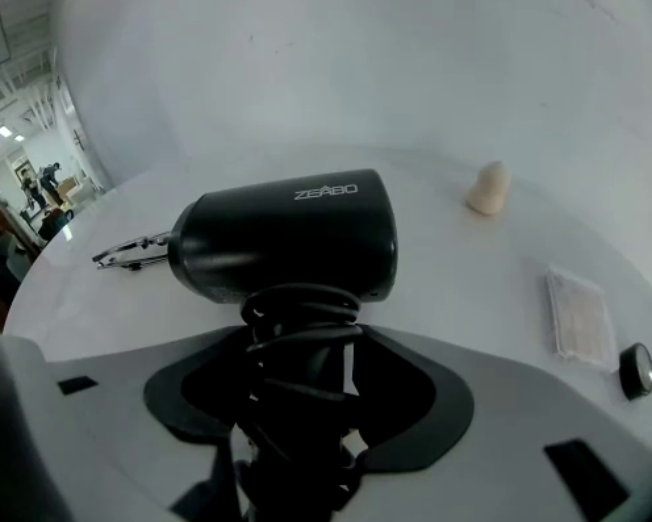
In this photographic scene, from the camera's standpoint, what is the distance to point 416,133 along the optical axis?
377 mm

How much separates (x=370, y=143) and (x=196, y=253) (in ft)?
1.536

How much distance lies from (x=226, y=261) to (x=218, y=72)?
55.7cm

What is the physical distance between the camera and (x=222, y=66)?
0.304 metres

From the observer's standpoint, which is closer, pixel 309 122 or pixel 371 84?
pixel 371 84

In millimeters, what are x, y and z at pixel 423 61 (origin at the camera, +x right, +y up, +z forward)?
(204, 373, 250)

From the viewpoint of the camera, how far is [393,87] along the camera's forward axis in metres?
0.309

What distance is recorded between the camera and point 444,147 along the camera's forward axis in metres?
0.382

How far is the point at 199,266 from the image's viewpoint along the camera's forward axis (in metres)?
0.098

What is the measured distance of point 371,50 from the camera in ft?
0.838

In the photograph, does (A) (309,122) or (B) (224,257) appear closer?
(B) (224,257)

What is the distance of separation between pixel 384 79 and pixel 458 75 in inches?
6.02

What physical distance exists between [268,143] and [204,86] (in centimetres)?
25.2

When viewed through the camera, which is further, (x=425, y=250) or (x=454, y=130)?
(x=454, y=130)

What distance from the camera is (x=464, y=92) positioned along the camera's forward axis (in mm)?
276

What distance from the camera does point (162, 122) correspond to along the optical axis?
450 millimetres

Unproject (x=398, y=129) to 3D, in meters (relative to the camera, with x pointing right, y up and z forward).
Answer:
(0.174, 0.293, 0.382)
